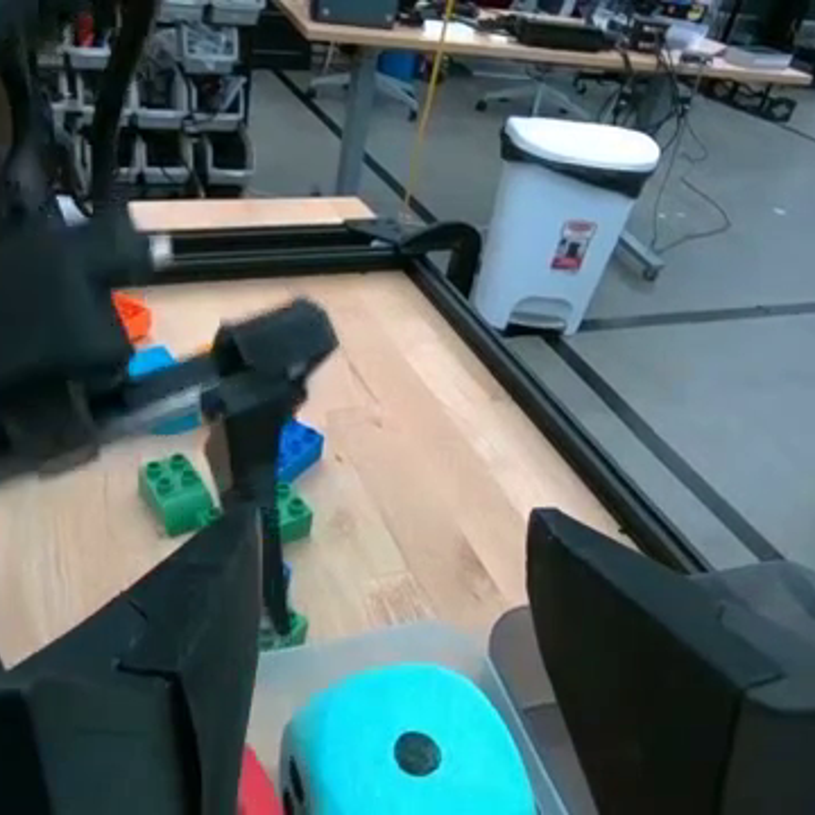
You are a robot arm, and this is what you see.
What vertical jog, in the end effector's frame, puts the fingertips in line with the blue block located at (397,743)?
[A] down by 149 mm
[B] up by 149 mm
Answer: A
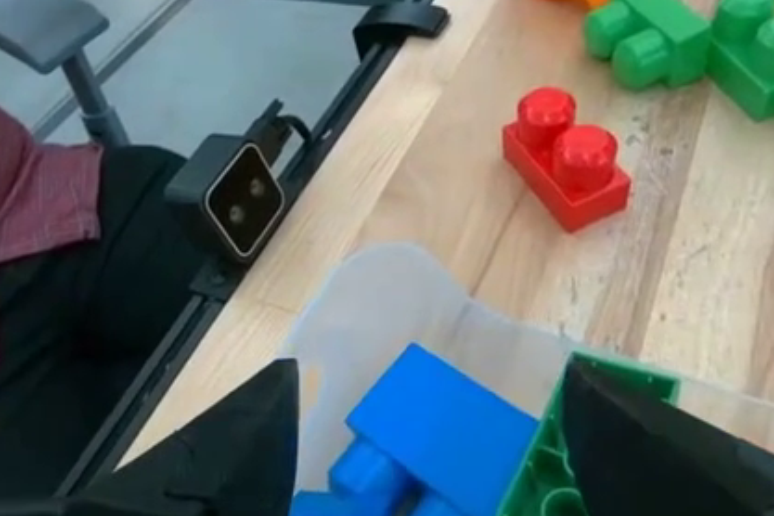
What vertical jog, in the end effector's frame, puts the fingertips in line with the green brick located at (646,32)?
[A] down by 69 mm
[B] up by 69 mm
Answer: B
